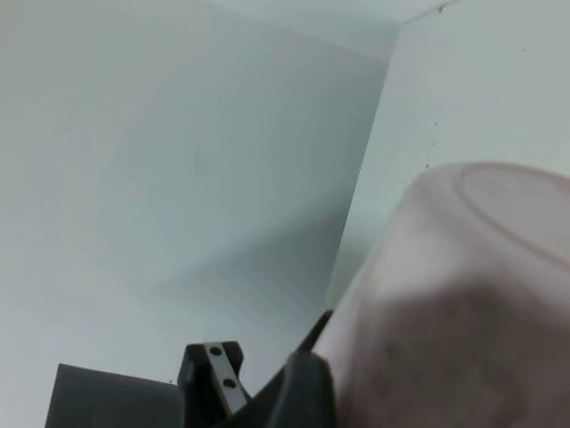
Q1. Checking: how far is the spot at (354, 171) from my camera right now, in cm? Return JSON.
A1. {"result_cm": 130}

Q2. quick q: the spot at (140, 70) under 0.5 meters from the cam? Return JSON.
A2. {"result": false}

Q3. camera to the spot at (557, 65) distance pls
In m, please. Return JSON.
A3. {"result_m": 0.80}

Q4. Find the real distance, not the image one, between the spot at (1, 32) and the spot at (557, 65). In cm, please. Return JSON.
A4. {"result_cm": 76}

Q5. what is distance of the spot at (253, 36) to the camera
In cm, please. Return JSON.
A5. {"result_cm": 120}

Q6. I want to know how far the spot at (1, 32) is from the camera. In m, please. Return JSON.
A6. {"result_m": 1.04}

